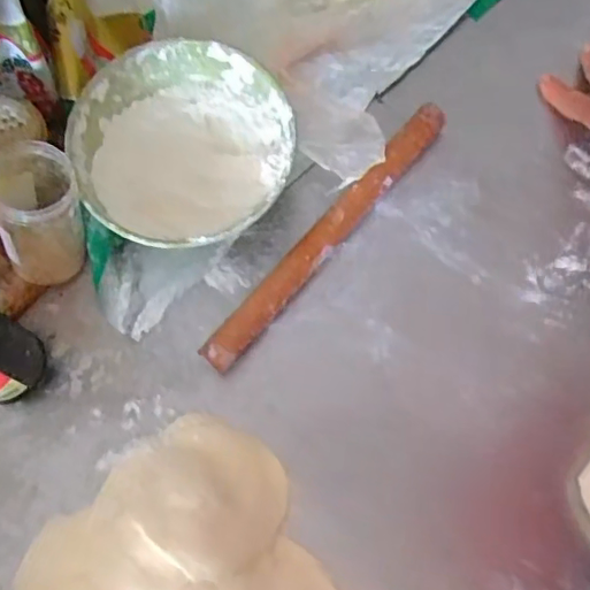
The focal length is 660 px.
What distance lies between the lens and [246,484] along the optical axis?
0.467 metres

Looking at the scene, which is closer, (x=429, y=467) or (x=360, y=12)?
(x=429, y=467)

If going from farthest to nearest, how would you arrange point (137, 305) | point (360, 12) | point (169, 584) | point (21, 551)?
point (360, 12)
point (137, 305)
point (21, 551)
point (169, 584)

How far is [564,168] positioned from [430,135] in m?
0.118

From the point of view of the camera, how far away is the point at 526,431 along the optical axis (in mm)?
493

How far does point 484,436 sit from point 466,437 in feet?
0.045

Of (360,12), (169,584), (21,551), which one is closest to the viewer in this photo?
(169,584)

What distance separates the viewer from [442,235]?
55.0 centimetres

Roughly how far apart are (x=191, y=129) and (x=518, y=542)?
401 mm

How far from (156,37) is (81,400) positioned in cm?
30.3

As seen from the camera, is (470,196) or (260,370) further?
(470,196)

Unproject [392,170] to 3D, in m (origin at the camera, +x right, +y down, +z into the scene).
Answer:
(0.079, -0.101, 0.537)

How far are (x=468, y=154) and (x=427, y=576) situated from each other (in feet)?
1.119

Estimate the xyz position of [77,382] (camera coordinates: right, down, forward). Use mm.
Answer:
(-169, 68, 512)

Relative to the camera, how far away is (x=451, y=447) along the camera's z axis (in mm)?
492

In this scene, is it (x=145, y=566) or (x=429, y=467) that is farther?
(x=429, y=467)

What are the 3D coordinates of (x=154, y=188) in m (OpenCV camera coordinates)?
(-0.110, -0.084, 0.518)

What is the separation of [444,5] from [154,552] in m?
0.514

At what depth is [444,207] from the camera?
558 millimetres

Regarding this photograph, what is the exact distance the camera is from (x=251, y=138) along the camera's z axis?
0.536 m

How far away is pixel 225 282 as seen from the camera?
53.7 centimetres

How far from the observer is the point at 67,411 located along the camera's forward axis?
0.508 meters

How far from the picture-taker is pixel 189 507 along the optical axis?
17.50 inches
